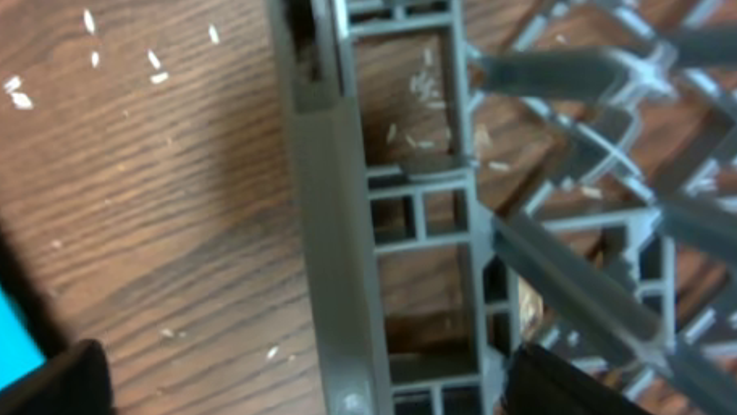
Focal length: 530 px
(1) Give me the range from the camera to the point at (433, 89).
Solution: 0.186 m
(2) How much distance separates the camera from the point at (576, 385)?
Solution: 0.080 m
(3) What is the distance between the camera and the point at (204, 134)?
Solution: 0.183 m
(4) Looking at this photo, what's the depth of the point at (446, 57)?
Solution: 0.183 m
